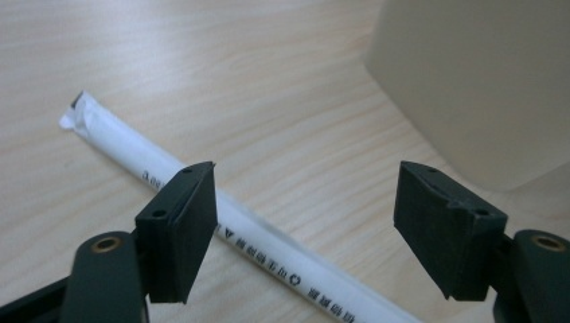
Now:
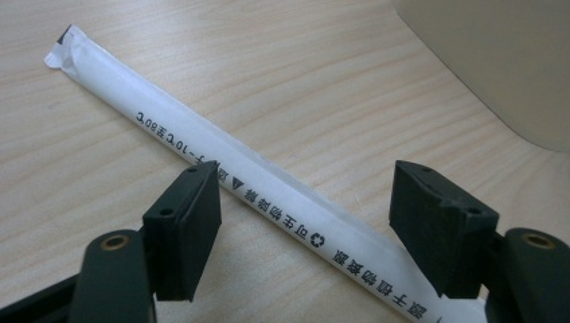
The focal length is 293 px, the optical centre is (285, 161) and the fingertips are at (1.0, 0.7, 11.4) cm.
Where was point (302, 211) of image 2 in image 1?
[282, 255]
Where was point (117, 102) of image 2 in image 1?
[124, 160]
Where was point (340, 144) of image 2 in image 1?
[315, 192]
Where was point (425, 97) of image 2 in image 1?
[388, 146]
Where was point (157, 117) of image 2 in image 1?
[160, 176]
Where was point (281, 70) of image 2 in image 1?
[264, 125]
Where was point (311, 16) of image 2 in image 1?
[290, 72]
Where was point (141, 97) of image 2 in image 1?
[145, 155]
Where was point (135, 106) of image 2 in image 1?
[139, 164]
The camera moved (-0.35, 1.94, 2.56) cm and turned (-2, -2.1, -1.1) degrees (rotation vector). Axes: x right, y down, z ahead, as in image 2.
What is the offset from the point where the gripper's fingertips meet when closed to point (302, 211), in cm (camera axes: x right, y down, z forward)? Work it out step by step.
Match in image 1: (282, 255)
Lens distortion: small
With the camera's turn undone = (282, 255) rotated by (2, 2.1, 1.1) degrees = (291, 244)
Parallax in y = 244 − 211 = 33 px
Pixels from centre = 244 − 161 = 83 px
Depth = (focal length × move down − pixels from centre × move ahead) / parallax = (293 × 1.94 − 83 × 2.56) / 33 = (568.42 − 212.48) / 33 = 355.94 / 33 = 10.8 cm
Right of the camera = (x − centre x) × depth / focal length = (302 − 285) × 10.8 / 293 = 0.6 cm
Down from the camera = (y − centre y) × depth / focal length = (211 − 161) × 10.8 / 293 = 1.8 cm
Offset = (right, down, depth) − fingertips = (0.6, 1.8, 10.8) − (1.0, 0.7, 11.4) = (-0.4, 1.1, -0.6) cm
Between the fingers? yes
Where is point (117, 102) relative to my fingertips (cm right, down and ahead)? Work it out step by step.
Match in image 1: (124, 160)
Lens distortion: small
With the camera's turn undone = (124, 160) rotated by (2, 2.1, 1.1) degrees = (138, 147)
Parallax in y = 147 − 102 = 45 px
Pixels from centre = 147 − 161 = -14 px
Depth = (focal length × move down − pixels from centre × move ahead) / parallax = (293 × 1.94 − (-14) × 2.56) / 45 = (568.42 − (-35.84)) / 45 = 604.26 / 45 = 13.4 cm
Right of the camera = (x − centre x) × depth / focal length = (117 − 285) × 13.4 / 293 = -7.7 cm
Down from the camera = (y − centre y) × depth / focal length = (102 − 161) × 13.4 / 293 = -2.7 cm
Offset = (right, down, depth) − fingertips = (-7.7, -2.7, 13.4) − (1.0, 0.7, 11.4) = (-8.7, -3.4, 2.0) cm
Between the fingers? no
